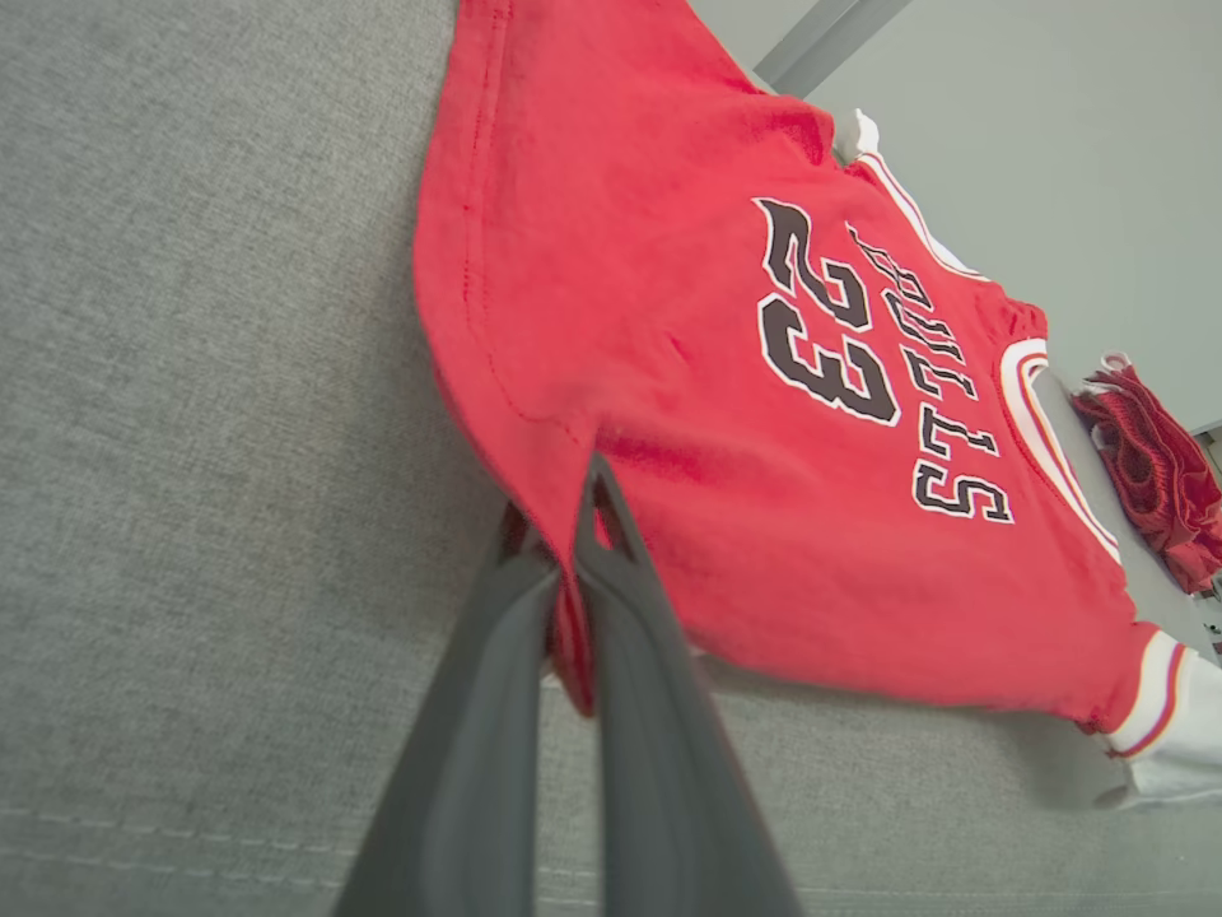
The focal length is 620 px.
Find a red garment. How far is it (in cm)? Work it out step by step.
Position in the image: (1157, 466)
Edge pixels: (1105, 364), (1211, 576)
Apparent span = √((1211 - 1105)² + (576 - 364)²) = 237 px
Physical span ≈ 18.3 cm
Depth = focal length × physical span / apparent span = 620 × 18.3 / 237 = 47.9 cm
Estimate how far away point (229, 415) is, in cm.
12.4
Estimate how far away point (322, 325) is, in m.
0.141
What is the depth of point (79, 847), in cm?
9.5
